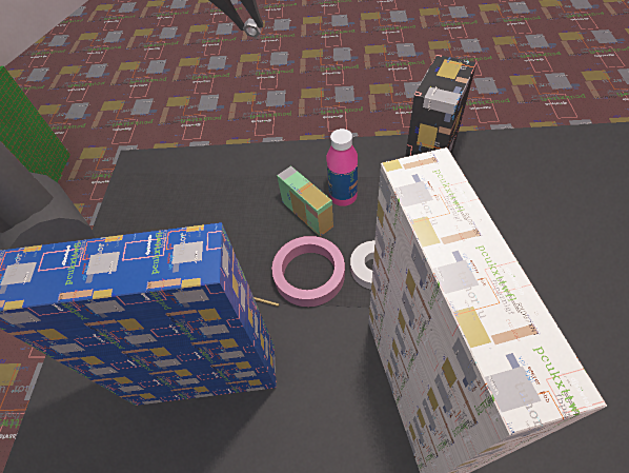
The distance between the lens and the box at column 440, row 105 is 0.57 m.
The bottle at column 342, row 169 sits 0.62 m from the camera.
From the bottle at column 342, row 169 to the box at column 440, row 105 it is 0.16 m.
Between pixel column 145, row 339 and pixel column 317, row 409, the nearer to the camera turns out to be pixel column 145, row 339.
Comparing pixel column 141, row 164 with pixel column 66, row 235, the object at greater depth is pixel column 141, row 164.
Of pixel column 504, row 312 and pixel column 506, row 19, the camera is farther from pixel column 506, row 19.
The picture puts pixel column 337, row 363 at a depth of 0.55 m.
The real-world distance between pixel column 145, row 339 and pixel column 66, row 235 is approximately 0.19 m.
